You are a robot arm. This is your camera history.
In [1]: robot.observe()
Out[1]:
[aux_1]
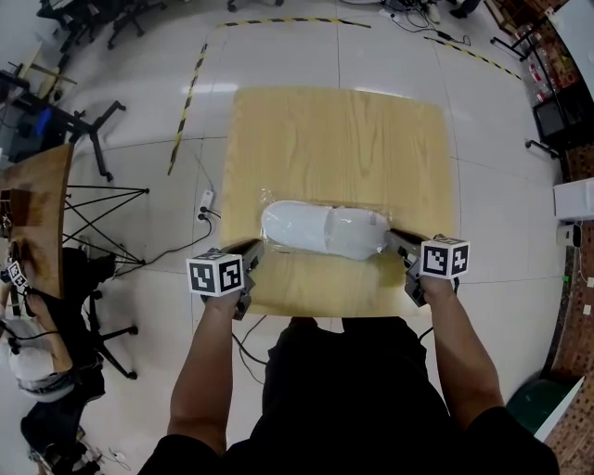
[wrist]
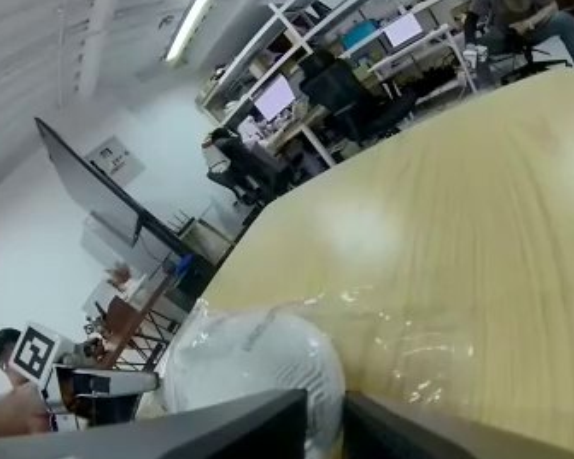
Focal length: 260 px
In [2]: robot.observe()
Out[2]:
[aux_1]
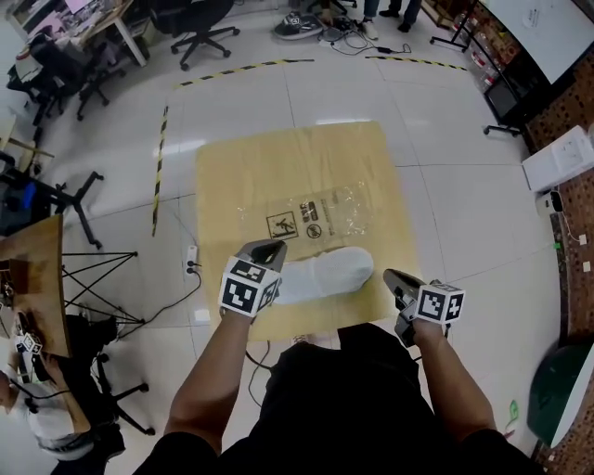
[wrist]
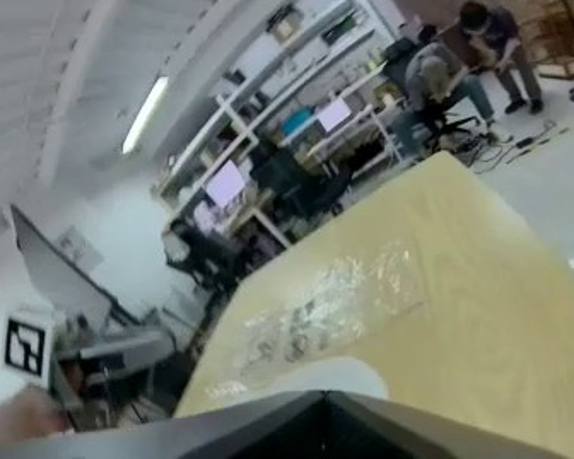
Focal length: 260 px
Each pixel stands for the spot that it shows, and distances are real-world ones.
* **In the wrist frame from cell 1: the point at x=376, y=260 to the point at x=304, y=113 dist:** 2.56 m
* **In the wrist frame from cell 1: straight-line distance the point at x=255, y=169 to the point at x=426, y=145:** 2.28 m
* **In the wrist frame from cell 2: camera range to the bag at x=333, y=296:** 0.33 m
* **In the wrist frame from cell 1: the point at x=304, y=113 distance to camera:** 2.48 m
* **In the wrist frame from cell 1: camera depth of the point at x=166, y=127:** 3.45 m
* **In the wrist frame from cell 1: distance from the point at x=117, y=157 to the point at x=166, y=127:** 0.84 m
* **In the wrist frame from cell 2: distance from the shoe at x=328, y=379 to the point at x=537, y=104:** 2.74 m
